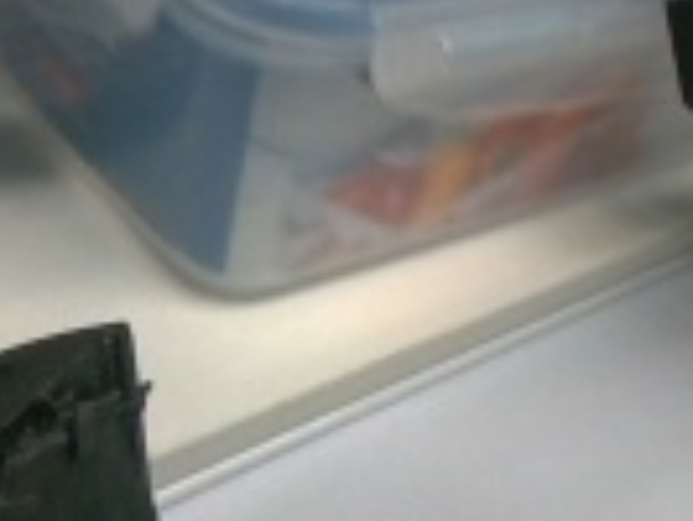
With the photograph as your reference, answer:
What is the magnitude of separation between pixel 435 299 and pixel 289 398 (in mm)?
43

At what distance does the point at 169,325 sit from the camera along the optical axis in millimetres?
221

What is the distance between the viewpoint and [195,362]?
8.48 inches

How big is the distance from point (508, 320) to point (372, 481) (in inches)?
2.06

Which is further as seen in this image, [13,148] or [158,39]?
[13,148]

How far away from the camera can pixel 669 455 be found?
0.236 meters

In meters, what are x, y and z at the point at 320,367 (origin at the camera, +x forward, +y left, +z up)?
(0.221, 0.004, -0.020)

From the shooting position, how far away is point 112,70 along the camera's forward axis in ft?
0.739

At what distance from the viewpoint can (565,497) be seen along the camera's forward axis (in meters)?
0.223

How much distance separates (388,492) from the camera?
8.52 inches

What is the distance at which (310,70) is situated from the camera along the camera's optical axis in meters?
0.197

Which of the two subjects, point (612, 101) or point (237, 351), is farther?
point (612, 101)

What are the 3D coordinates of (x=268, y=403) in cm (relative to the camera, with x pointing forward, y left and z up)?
(21.2, 1.3, -2.6)

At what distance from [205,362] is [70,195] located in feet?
0.165

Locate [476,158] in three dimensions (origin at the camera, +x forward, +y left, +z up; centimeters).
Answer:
(24.3, -2.8, 2.2)

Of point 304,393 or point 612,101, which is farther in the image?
point 612,101

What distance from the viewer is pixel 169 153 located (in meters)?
0.219

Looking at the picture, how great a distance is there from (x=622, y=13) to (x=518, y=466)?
3.70 inches

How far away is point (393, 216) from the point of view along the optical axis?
0.241m
